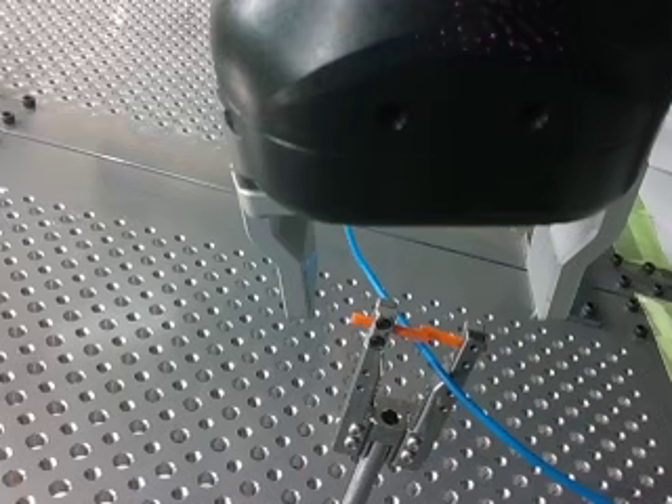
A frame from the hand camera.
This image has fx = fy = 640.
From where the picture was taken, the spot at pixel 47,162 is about 47.2 cm away.
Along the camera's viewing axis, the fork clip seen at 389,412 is 20.4 cm out.
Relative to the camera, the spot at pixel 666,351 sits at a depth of 45.1 cm.
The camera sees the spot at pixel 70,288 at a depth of 38.3 cm.
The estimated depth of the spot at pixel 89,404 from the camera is 32.5 cm.
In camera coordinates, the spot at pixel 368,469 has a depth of 21.2 cm.
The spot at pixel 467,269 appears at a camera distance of 48.1 cm.
